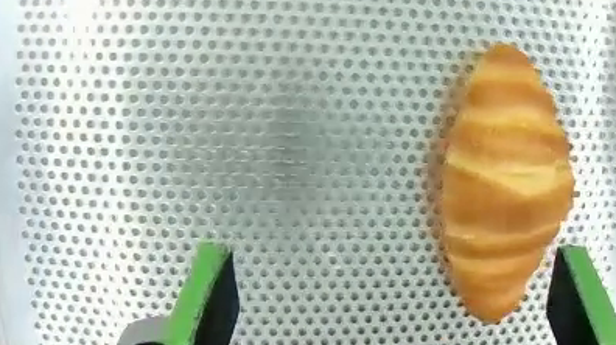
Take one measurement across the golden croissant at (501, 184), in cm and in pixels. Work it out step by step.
Actual span: about 14.6 cm
Endpoints: (495, 324), (509, 43)
Span in the image = sqrt((509 - 495)^2 + (324 - 43)^2) = 281 px
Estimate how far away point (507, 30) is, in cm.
30.1
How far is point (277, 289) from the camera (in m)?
0.28
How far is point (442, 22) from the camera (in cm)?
29.3
